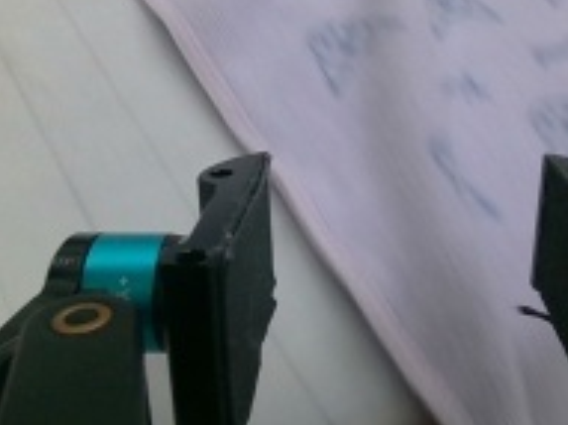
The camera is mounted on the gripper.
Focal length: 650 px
How far from the camera would you say the spot at pixel [444, 114] is? Report lengths in cm. Number only.
17.6

Between the spot at pixel [480, 271] and the spot at pixel [426, 72], what's closest to the camera?
spot at pixel [480, 271]

Let me know the depth of the spot at pixel [447, 263]. Report lengths in cm. Number only.
14.6

